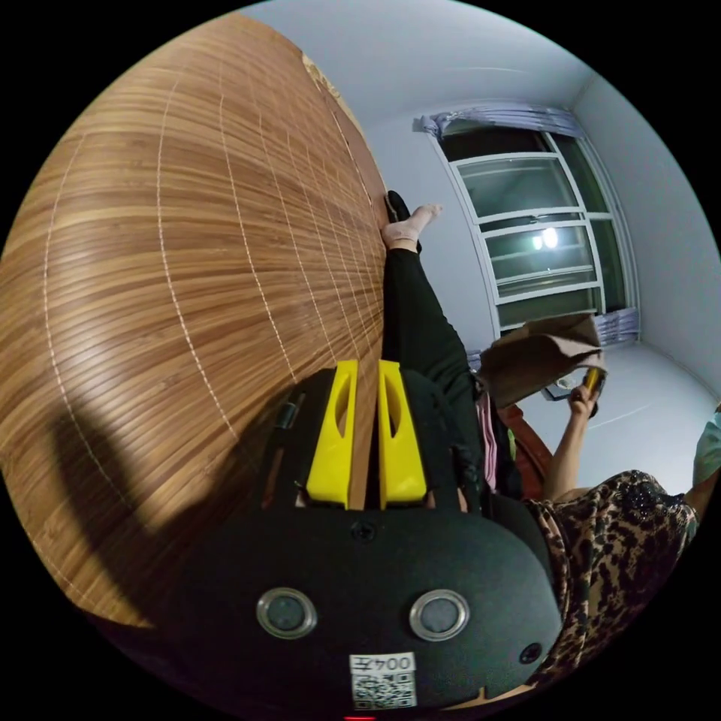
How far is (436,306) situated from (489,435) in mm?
526

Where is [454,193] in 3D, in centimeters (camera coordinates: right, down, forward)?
(112.7, -211.4, 192.4)

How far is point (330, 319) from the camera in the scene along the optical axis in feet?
1.078

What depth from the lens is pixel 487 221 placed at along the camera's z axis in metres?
1.977

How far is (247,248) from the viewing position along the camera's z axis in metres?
0.183

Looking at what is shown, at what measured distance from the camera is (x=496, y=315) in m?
2.412

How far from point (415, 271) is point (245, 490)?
75.5 cm

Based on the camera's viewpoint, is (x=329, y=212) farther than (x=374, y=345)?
No

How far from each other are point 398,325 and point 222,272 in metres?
0.475

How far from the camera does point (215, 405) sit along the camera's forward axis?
0.455 feet

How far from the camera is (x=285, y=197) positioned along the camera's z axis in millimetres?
246

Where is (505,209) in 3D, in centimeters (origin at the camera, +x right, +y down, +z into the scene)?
(179.0, -196.4, 183.4)

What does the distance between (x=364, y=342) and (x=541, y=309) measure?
306.8cm

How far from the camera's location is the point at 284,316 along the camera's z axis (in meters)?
0.230

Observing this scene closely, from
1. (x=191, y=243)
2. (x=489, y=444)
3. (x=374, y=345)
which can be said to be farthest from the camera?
(x=489, y=444)

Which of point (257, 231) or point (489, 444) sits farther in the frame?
point (489, 444)

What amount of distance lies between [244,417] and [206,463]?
51 mm

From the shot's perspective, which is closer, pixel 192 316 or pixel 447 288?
pixel 192 316

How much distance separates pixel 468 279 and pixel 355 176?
2232 millimetres

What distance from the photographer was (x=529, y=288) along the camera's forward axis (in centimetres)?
217.8

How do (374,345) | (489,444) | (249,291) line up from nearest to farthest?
(249,291) → (374,345) → (489,444)

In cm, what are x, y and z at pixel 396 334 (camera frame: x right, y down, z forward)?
(9.1, -8.7, 56.6)

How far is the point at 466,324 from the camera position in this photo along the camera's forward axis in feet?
8.447
